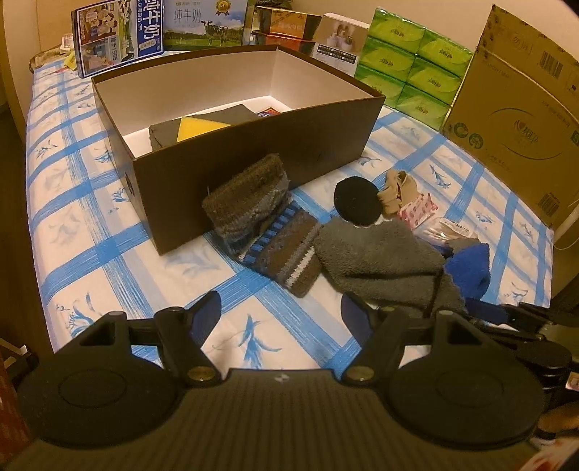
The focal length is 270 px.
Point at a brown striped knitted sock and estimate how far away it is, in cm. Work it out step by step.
Pixel: (279, 246)
Endpoints: (236, 175), (306, 292)
Apparent size = sqrt((306 - 236)**2 + (292 - 175)**2) = 136 px
Actual size ~ 12.7 cm
Depth = focal length * actual size / apparent size = 270 * 12.7 / 136 = 25.2 cm
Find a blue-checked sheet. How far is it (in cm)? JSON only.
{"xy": [91, 250], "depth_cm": 23.8}
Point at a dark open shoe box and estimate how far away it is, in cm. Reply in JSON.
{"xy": [253, 145], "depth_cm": 23.5}
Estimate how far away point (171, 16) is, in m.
0.599
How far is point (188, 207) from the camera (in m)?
0.234
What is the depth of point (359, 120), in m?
0.333
